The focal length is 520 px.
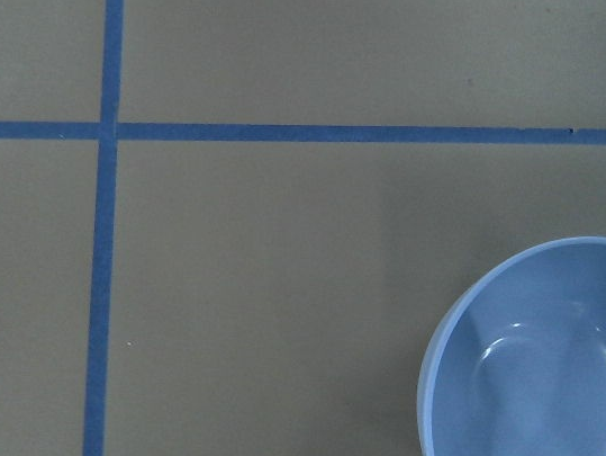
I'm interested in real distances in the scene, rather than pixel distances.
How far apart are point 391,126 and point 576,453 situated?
0.199 m

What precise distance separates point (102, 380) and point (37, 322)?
0.045m

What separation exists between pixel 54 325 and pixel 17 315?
2.0 centimetres

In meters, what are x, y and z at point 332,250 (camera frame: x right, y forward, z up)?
(0.016, 0.286, -0.012)

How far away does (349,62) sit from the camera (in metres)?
0.303

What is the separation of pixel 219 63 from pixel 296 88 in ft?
0.149

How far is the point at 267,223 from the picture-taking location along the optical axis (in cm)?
28.5

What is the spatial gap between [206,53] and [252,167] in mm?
71

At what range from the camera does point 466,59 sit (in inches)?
12.12

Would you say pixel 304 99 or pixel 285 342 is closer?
pixel 285 342

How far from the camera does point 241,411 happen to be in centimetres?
27.0

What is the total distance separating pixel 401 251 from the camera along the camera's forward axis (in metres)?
0.288

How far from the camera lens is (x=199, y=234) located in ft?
0.924

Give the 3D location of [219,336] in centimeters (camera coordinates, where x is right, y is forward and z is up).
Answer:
(-4.4, 27.5, -5.7)

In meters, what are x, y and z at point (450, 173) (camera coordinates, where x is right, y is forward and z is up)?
(0.084, 0.297, 0.031)

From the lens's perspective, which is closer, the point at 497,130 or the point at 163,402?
the point at 163,402

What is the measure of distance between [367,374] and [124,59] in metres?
0.219

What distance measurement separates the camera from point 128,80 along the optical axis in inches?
11.48

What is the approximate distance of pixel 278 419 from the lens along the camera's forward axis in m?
0.270

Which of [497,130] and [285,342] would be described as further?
[497,130]

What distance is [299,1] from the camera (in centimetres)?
30.6
